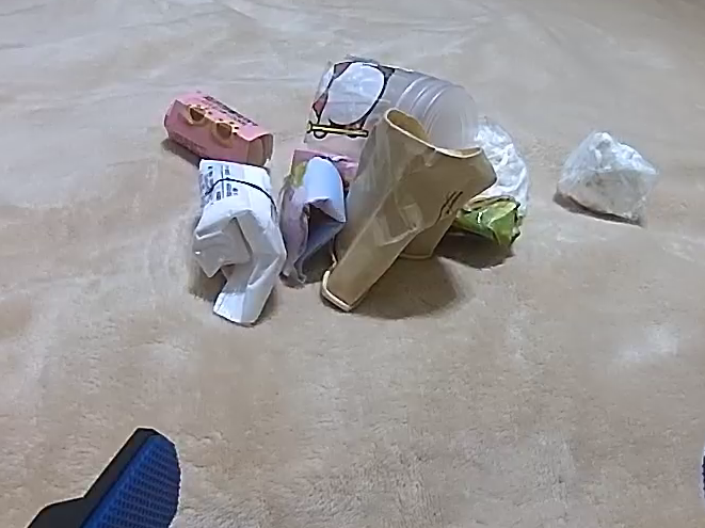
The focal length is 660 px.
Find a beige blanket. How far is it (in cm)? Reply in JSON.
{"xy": [443, 504], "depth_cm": 22.7}
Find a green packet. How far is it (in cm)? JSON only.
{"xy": [493, 221], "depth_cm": 32.2}
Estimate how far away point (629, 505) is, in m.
0.24
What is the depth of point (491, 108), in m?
0.49
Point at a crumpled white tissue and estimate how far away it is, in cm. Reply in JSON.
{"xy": [608, 175], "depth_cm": 38.7}
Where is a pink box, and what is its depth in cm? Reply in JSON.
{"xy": [215, 127], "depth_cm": 35.8}
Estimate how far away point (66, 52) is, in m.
0.48
